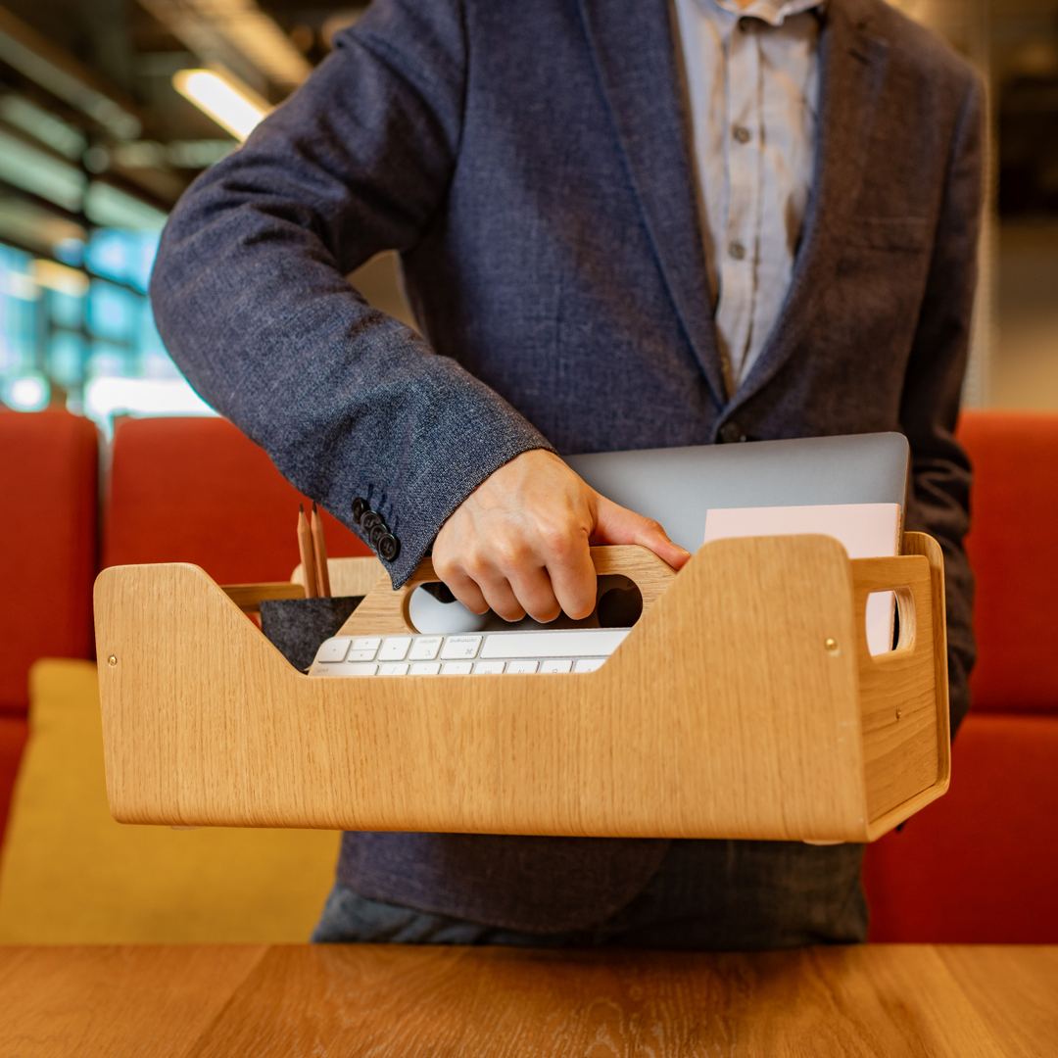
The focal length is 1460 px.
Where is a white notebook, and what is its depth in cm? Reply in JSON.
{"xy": [830, 523], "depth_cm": 72.8}
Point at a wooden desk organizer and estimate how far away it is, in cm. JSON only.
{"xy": [546, 749], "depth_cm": 69.6}
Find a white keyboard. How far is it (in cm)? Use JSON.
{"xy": [471, 653], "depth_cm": 73.2}
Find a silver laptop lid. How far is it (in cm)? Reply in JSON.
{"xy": [748, 477], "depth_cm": 76.4}
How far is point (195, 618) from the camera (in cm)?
75.4
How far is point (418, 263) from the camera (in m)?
1.11
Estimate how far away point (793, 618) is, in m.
0.66
